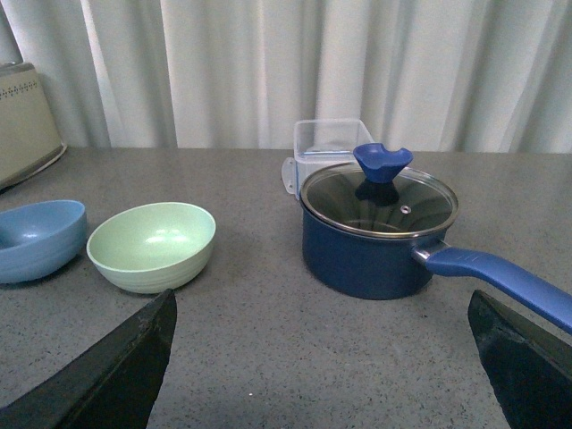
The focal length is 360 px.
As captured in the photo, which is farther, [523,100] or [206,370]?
[523,100]

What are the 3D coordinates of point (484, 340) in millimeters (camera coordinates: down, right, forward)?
(32, 52, 92)

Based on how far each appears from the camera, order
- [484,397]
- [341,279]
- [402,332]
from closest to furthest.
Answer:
[484,397] < [402,332] < [341,279]

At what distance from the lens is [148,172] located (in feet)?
2.178

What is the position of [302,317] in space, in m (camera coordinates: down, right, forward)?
(0.098, 0.016, 0.351)

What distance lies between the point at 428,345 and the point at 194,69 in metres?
0.629

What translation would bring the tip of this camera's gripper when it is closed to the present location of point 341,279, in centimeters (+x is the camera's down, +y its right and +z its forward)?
(4.0, 4.9, 26.8)

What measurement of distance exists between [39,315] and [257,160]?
0.455 meters

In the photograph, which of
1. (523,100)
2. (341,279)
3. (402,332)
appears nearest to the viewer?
(402,332)

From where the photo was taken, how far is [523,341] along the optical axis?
79mm

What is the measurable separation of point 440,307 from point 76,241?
1.297ft

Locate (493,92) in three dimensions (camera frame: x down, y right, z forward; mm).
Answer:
(-258, 423, 719)

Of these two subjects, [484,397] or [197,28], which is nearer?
[484,397]

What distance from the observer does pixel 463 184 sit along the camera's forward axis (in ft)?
2.028

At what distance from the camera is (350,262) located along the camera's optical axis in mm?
350

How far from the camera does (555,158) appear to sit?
0.715m

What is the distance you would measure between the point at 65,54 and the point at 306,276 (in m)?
0.664

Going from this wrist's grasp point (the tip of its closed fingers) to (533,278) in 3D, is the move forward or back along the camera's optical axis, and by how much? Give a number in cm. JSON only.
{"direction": "forward", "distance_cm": 15.3}

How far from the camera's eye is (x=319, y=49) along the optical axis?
0.685m

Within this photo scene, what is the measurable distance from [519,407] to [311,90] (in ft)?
2.333

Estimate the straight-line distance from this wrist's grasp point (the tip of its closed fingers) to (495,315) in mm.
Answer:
46

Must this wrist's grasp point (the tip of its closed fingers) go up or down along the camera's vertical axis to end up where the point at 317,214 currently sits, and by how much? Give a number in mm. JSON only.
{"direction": "up", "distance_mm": 27}

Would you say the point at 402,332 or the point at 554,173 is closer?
the point at 402,332

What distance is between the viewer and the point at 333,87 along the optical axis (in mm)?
692

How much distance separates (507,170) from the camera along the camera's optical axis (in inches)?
26.34

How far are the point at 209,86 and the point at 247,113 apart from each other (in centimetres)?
9.3

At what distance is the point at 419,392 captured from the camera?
0.282 meters
